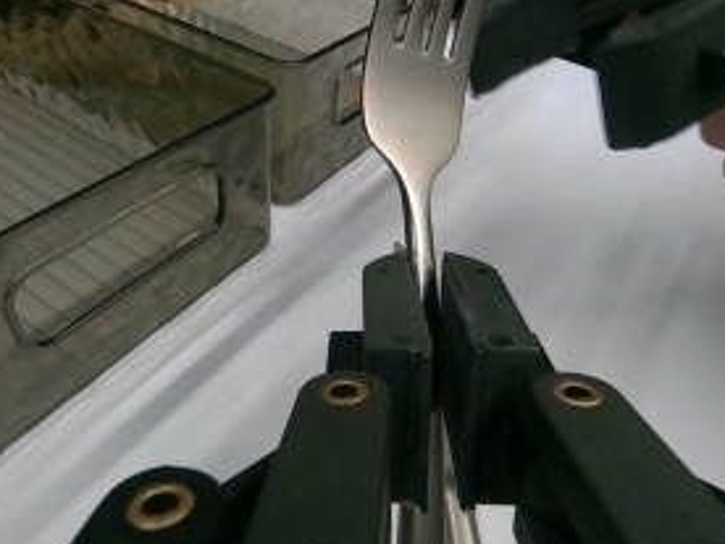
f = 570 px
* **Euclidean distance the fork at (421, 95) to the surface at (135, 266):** 16.6 cm
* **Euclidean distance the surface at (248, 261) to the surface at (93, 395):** 8.4 cm
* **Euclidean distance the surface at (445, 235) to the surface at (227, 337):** 12.1 cm
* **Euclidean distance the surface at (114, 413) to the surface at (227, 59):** 14.9 cm
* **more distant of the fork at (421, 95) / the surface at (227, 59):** The surface at (227, 59)
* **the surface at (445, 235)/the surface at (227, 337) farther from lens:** The surface at (445, 235)
